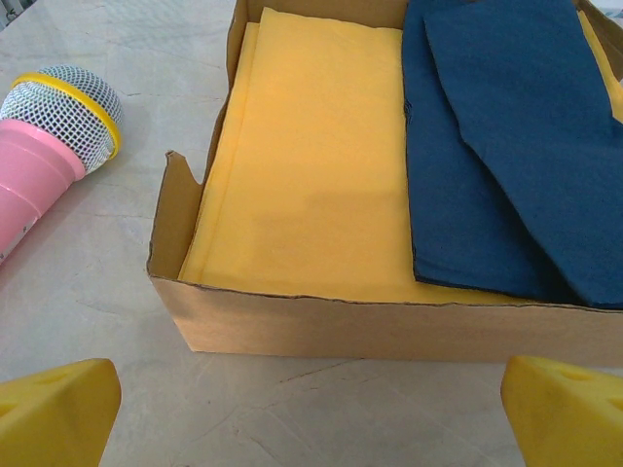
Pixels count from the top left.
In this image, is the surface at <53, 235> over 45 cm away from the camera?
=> No
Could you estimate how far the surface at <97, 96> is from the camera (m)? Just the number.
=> 0.183
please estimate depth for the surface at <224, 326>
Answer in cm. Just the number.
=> 12.4
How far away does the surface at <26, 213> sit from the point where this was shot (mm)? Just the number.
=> 164
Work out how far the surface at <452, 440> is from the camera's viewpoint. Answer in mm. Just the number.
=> 133
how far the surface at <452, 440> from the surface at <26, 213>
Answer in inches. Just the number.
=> 7.6
